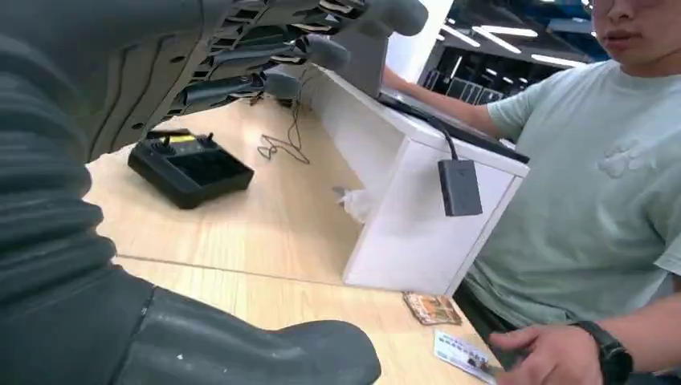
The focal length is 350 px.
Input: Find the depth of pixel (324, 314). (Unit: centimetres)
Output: About 42.9 cm
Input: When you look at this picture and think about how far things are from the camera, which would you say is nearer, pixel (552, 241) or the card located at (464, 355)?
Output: The card located at (464, 355)
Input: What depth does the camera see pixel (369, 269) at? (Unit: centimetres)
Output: About 49.9 cm
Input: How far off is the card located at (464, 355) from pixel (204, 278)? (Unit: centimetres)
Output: About 34.4 cm
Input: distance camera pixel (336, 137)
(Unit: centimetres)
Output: About 126.0 cm
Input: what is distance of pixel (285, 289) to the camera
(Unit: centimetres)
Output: About 44.4 cm
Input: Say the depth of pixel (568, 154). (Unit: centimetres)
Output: About 59.2 cm
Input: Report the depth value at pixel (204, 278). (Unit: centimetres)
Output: About 40.3 cm
